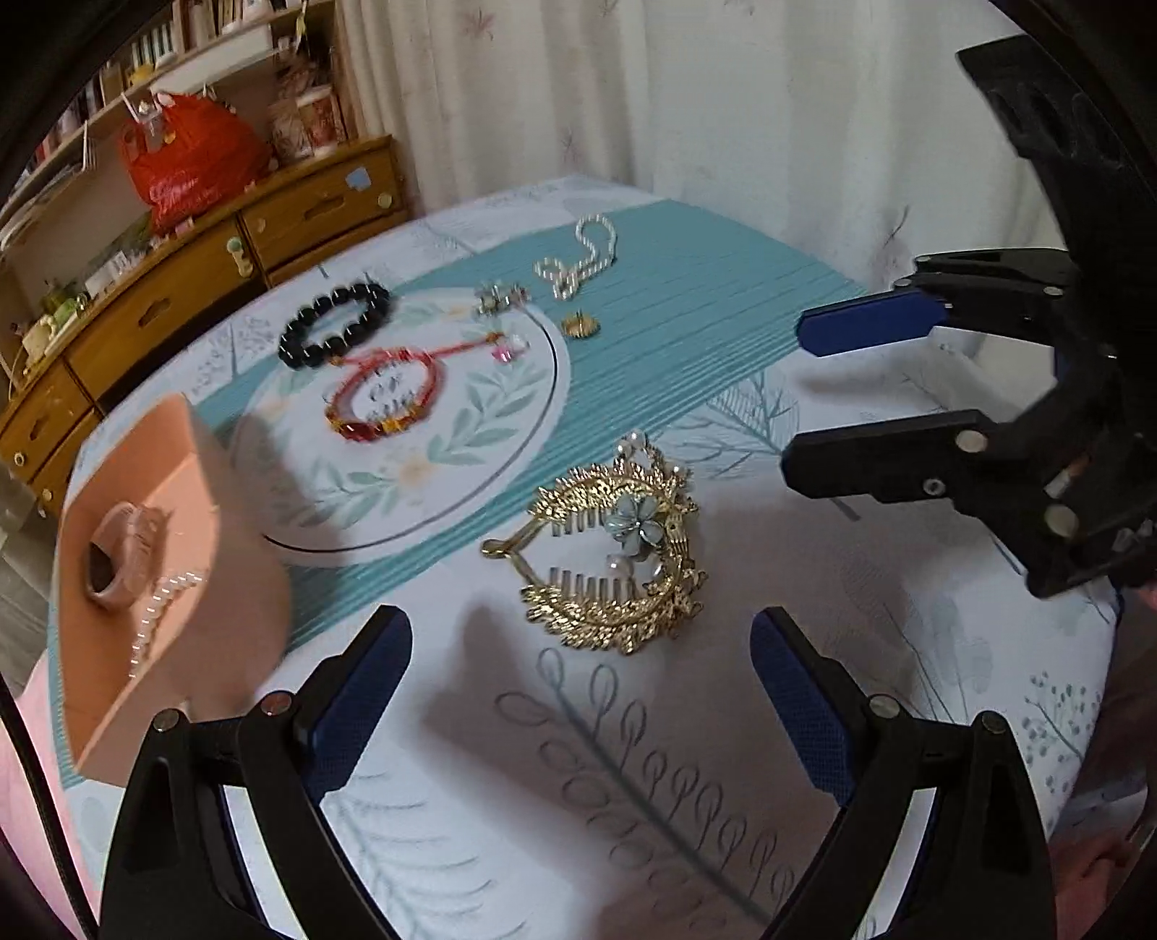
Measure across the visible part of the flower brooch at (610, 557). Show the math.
Actual span: about 7.0 cm
Endpoints: (527, 615), (692, 501)
Apparent span = sqrt((692 - 527)^2 + (615 - 501)^2) = 201 px
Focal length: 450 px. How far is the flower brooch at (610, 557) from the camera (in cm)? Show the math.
Distance = focal length * actual span / apparent span = 450 * 7.0 / 201 = 15.7 cm
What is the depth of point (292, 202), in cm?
59.9
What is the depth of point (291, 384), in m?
0.230
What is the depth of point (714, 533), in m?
0.157
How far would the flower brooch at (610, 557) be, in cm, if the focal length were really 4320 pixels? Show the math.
Distance = focal length * actual span / apparent span = 4320 * 7.0 / 201 = 150.4 cm
